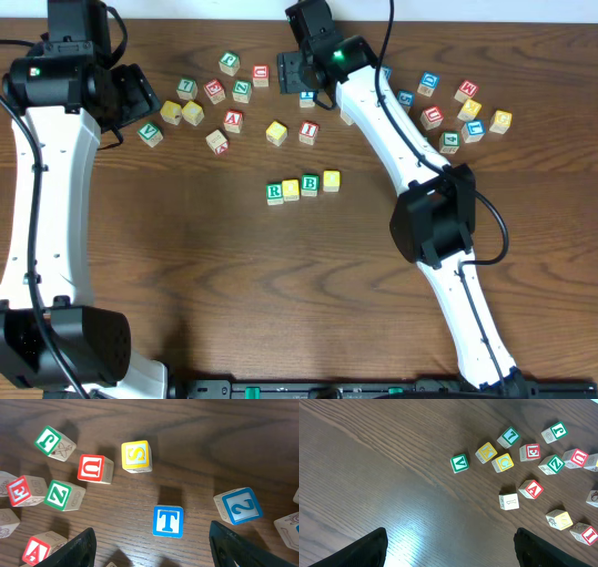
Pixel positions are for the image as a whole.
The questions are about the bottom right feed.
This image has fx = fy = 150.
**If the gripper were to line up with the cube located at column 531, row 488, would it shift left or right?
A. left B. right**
B

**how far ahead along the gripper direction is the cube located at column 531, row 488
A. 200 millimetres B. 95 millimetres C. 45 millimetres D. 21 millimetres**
A

